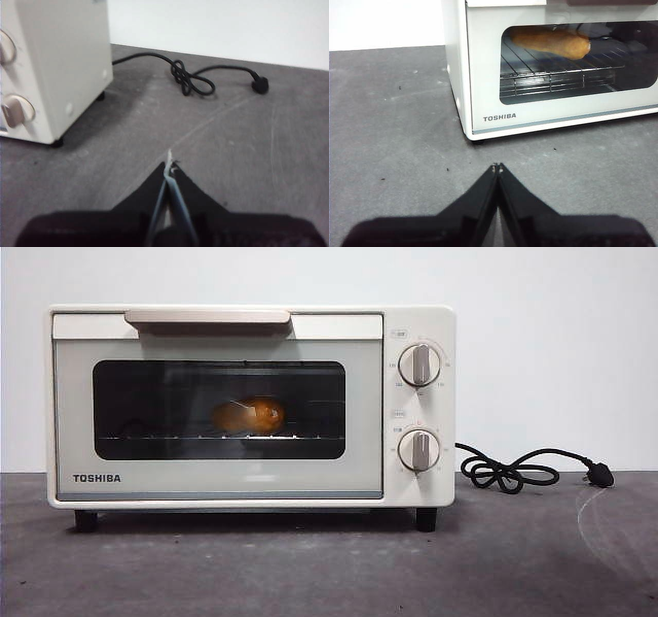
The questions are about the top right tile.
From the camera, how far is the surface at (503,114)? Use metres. 0.283 m
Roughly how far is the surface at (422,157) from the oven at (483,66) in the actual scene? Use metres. 0.144 m
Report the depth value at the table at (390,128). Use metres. 0.351 m
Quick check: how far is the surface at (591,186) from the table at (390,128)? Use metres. 0.287 m
